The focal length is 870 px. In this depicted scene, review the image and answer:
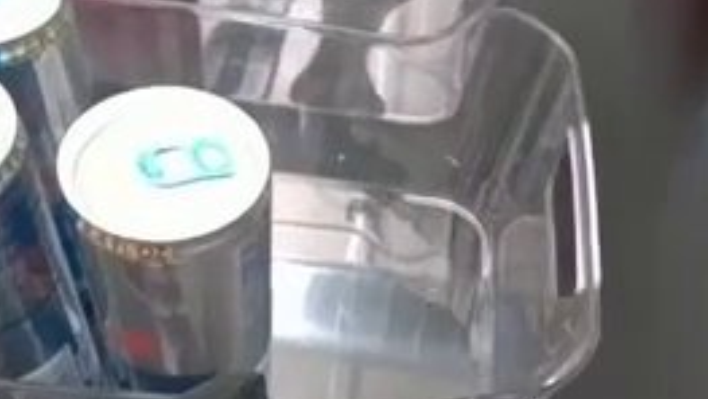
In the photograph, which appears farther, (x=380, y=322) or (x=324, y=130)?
(x=324, y=130)

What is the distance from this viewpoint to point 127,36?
406 mm

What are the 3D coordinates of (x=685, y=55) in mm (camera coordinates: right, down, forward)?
(195, -86, 498)

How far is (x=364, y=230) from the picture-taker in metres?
0.40

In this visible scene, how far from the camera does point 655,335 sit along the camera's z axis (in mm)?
373

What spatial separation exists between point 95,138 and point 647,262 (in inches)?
10.33

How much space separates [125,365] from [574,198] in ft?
0.50

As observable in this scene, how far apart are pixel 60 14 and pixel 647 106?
0.31 metres

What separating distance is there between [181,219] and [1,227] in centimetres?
4.9

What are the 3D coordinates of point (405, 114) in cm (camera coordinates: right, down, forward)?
(2.7, -4.1, 43.4)

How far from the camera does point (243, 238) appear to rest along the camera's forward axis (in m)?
0.24

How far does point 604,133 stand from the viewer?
0.45 meters

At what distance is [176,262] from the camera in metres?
0.23

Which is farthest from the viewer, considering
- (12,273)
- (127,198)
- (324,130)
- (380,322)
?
(324,130)

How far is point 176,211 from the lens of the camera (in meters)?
0.23

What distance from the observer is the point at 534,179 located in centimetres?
33.8

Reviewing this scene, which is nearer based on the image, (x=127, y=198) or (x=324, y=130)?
(x=127, y=198)

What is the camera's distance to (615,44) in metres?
0.50

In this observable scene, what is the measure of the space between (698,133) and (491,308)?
6.87 inches

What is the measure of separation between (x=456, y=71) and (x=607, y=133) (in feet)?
0.35

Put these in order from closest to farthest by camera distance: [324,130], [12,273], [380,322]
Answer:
[12,273]
[380,322]
[324,130]

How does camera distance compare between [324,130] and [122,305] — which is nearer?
[122,305]

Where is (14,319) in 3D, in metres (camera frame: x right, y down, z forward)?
(-0.096, 0.035, 0.268)
